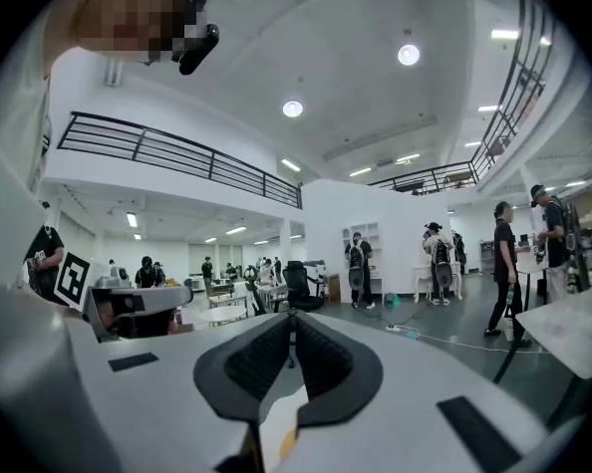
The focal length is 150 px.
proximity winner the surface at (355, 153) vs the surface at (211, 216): surface at (211, 216)
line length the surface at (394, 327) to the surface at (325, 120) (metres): 6.40
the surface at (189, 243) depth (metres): 6.48
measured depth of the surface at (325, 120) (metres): 4.78
